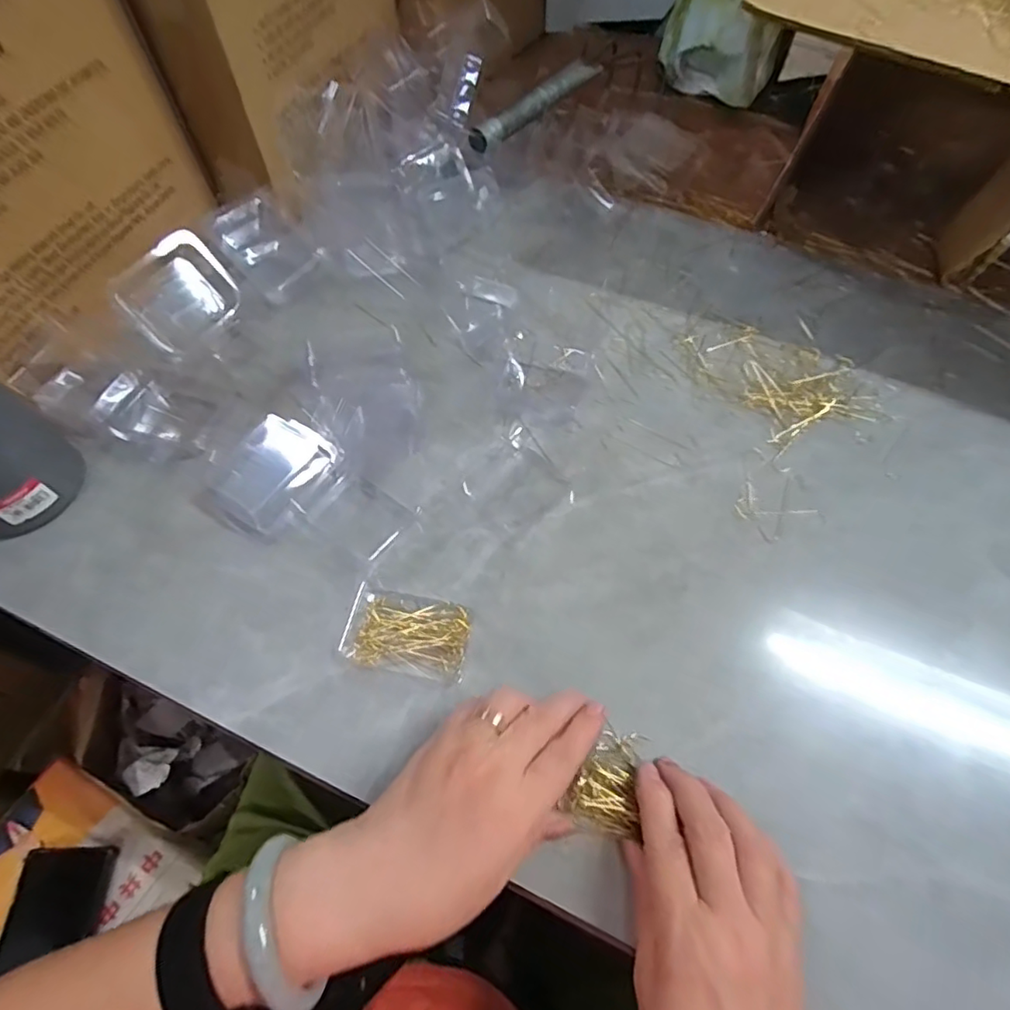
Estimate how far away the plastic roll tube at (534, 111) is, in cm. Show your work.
Edges: (471, 148), (597, 65)
Real size ≈ 15.5 cm
Size in pixels = √((597 - 471)² + (148 - 65)²) = 151 px
Focal length ≈ 560 px
Depth = focal length × real size / size in pixels = 560 × 15.5 / 151 = 57.5 cm
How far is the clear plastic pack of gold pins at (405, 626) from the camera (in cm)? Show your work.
Edges: (347, 620), (467, 649)
Real size ≈ 7.8 cm
Size in pixels = √((467 - 347)² + (649 - 620)²) = 123 px
Depth = focal length × real size / size in pixels = 560 × 7.8 / 123 = 35.5 cm
